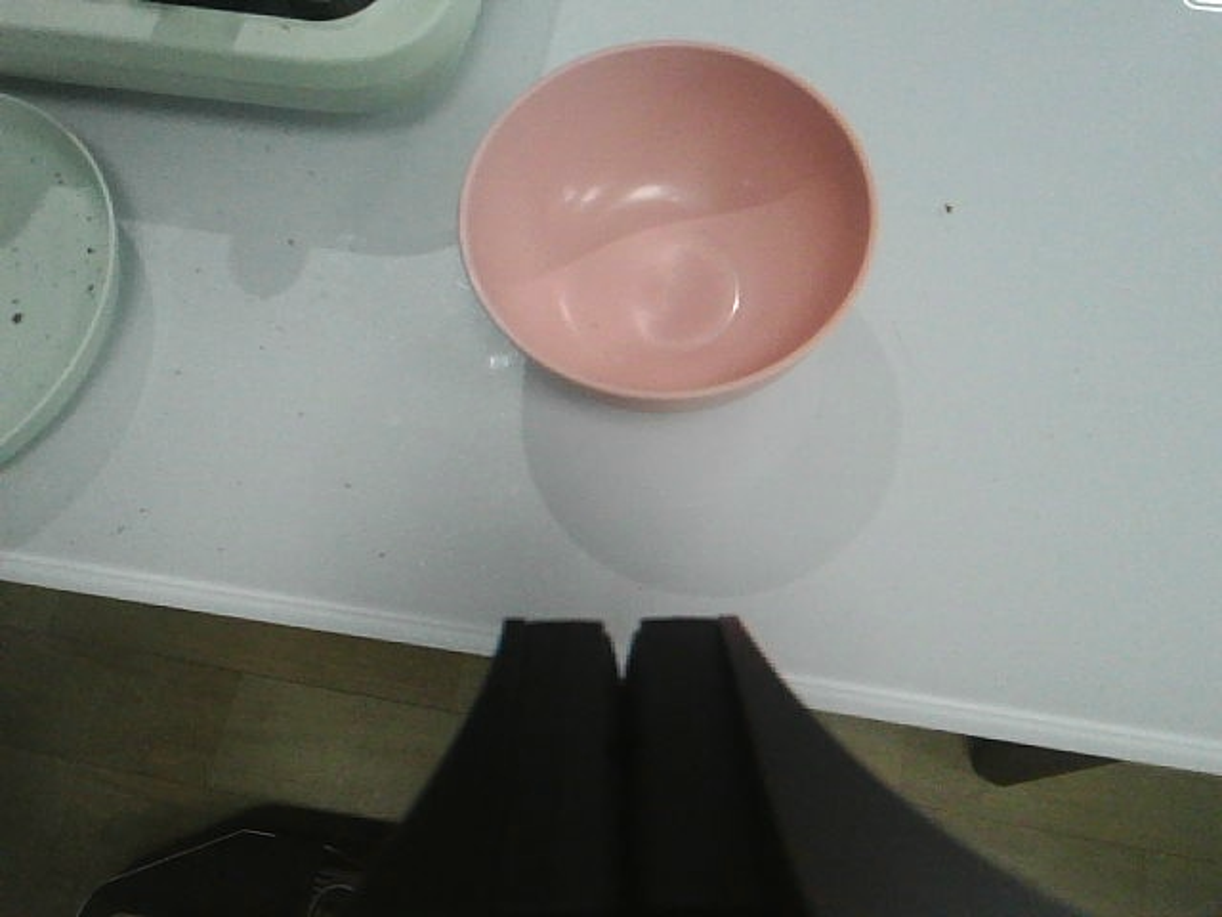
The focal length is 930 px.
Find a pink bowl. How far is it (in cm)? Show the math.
Pixel: (669, 211)
Opposite edges: (535, 86), (800, 352)
Span in pixels = √((800 − 535)² + (352 − 86)²) = 375 px
Actual span ≈ 13.2 cm
Depth = focal length × actual span ÷ span in pixels = 930 × 13.2 ÷ 375 = 32.7 cm
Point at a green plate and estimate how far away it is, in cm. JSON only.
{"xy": [58, 211], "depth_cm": 37.3}
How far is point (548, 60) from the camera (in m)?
0.40
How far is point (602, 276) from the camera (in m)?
0.35
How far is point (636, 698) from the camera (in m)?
0.09
